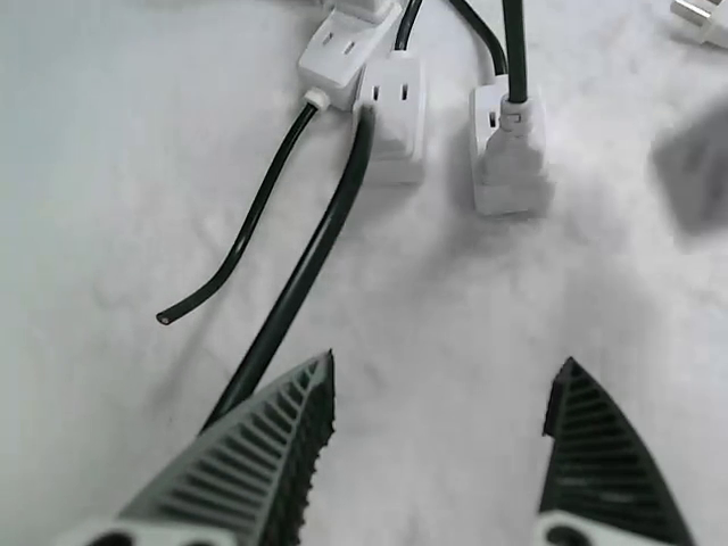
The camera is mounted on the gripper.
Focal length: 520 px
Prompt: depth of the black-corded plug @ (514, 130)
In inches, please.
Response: 6.0 inches.

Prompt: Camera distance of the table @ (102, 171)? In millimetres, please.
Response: 228 millimetres.

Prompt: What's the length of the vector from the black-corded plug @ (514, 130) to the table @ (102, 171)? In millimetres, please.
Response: 175 millimetres.

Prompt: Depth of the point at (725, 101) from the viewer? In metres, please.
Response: 0.187 metres.

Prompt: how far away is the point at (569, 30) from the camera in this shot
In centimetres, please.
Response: 20.4 centimetres.

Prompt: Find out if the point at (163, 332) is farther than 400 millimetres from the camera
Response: No.

